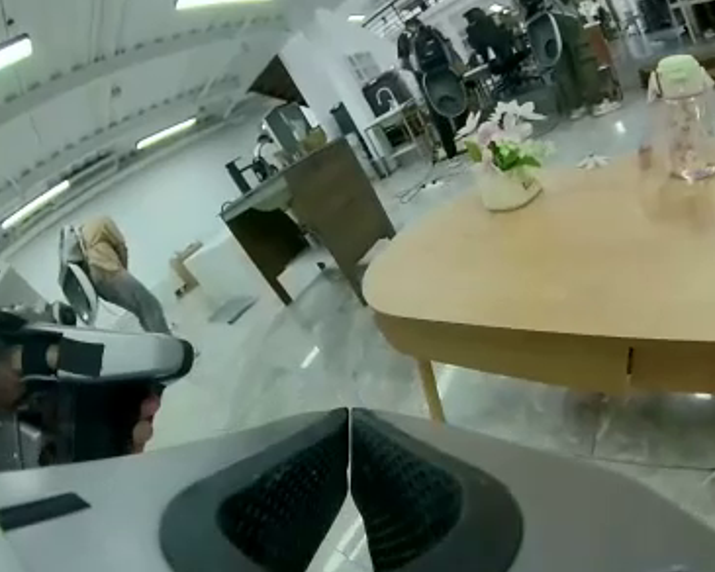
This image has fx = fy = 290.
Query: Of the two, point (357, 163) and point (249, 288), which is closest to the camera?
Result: point (357, 163)
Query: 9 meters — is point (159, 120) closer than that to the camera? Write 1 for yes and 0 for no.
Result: 1
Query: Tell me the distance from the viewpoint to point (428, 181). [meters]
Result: 2.69
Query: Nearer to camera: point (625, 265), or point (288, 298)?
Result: point (625, 265)
